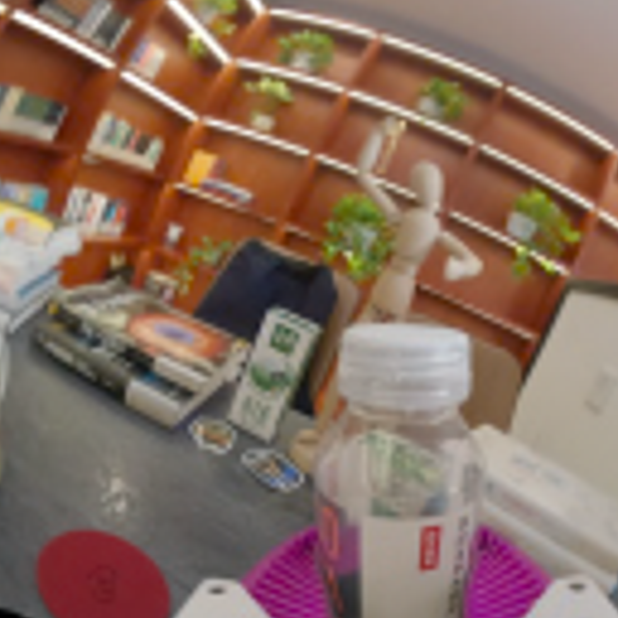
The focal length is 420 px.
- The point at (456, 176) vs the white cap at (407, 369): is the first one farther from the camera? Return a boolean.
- true
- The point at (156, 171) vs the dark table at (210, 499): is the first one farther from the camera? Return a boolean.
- true
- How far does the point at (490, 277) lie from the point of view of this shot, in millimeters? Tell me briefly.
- The depth of the point at (490, 277) is 2299 mm.
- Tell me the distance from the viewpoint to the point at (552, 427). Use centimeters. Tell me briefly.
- The point at (552, 427) sits 93.4 cm from the camera.
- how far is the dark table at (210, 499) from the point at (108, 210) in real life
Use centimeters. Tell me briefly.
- The point at (108, 210) and the dark table at (210, 499) sit about 235.8 cm from each other.
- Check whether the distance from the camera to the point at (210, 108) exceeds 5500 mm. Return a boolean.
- false
